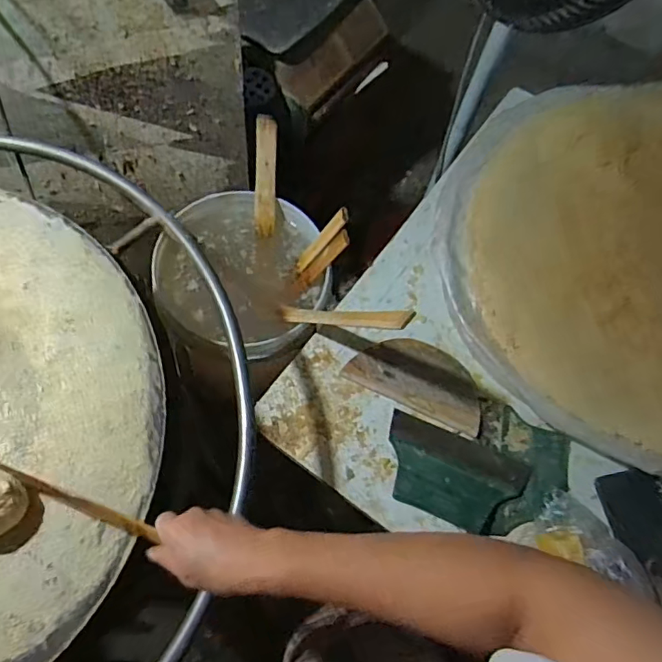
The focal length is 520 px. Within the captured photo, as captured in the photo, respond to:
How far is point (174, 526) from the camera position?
0.430 meters

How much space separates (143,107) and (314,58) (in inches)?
22.85

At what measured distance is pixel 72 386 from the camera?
1.767ft

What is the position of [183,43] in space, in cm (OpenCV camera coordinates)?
(-22.8, -41.9, 82.1)

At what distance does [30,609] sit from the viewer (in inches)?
17.29

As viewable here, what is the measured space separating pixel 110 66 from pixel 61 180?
0.780 ft

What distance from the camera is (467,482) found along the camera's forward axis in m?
0.728

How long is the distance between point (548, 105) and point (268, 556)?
0.915 m

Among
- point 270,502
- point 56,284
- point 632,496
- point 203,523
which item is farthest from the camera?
point 270,502

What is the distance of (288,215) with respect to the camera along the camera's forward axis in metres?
0.929

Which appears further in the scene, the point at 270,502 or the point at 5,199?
the point at 270,502

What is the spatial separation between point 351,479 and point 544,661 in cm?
45.3

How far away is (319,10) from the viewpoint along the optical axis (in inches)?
49.72

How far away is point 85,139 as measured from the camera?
2.928 ft

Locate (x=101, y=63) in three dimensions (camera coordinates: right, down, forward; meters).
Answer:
(-0.353, -0.397, 0.813)

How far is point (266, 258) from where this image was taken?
0.895m

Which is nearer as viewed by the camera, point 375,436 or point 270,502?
point 375,436

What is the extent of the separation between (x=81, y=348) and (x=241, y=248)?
15.69 inches

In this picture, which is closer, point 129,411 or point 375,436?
point 129,411

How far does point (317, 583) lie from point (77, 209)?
2.911 ft

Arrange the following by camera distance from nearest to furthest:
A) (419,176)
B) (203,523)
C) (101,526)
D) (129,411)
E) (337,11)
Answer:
1. (203,523)
2. (101,526)
3. (129,411)
4. (337,11)
5. (419,176)

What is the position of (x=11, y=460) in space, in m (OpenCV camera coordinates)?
(-0.333, 0.135, 0.489)

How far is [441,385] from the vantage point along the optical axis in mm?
797
